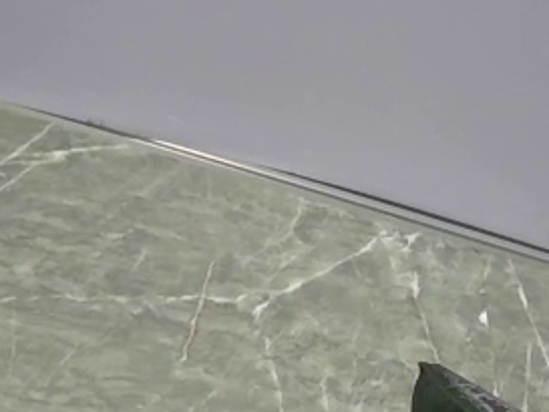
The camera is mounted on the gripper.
| distance camera to the surface at column 342, row 1 (mm) | 637 |
| the surface at column 167, row 193 camera depth (mm) | 646 |
| the surface at column 222, row 103 to the surface at column 318, row 35 straight line (mm) | 102 |
| the surface at column 286, row 173 distance from viewpoint (mm) | 720 |
